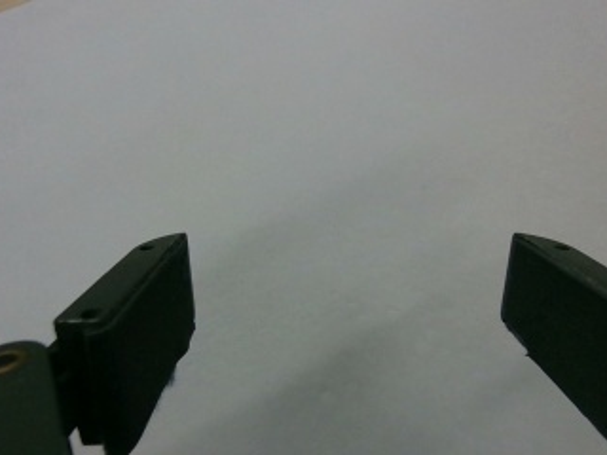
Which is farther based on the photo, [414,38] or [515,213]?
[414,38]

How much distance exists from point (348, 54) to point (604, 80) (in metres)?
0.127

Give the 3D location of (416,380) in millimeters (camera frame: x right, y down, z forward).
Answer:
(36, 49, 131)

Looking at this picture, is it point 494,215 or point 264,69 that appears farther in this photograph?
point 264,69

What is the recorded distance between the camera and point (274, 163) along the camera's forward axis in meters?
0.191

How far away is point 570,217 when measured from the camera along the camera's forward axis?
0.155 m

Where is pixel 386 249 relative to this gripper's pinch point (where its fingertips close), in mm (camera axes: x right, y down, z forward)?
(18, 2, 46)

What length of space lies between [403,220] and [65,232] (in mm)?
148

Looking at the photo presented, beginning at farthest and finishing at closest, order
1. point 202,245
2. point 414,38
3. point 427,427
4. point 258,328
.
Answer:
point 414,38
point 202,245
point 258,328
point 427,427

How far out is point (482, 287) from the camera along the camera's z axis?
0.475 ft

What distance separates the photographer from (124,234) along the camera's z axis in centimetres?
18.0

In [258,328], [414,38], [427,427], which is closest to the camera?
[427,427]

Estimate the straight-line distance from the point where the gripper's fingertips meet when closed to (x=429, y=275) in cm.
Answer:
5.1

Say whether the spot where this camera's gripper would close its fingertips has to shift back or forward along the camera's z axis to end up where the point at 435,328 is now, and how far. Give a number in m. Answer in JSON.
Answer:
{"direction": "forward", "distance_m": 0.027}

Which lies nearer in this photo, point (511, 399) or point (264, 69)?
point (511, 399)

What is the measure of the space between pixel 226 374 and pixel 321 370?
0.033 m

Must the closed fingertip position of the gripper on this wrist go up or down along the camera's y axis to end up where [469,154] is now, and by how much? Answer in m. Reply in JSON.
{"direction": "up", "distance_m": 0.039}

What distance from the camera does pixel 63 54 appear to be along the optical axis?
26.7 cm

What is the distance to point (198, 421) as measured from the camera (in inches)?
5.27

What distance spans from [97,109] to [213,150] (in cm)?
8.2

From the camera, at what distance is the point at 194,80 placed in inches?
9.19

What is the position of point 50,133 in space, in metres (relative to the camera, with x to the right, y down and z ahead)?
(-0.137, -0.051, 0.225)

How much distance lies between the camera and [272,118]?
0.680 ft

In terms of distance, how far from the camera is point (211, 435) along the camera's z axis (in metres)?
0.131

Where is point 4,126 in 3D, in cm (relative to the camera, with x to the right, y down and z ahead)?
(-16.8, -5.7, 23.4)

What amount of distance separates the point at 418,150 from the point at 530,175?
0.155ft

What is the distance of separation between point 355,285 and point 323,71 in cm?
12.8
